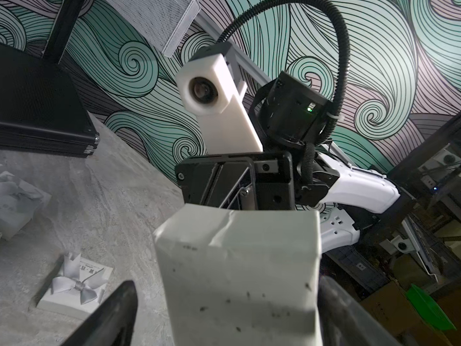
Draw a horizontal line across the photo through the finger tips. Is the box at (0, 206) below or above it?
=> above
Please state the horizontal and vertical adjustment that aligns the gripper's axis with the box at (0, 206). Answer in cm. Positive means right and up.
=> -32.0, -10.3
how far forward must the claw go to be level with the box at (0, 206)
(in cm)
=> 18.7
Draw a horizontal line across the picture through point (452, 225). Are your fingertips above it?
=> no
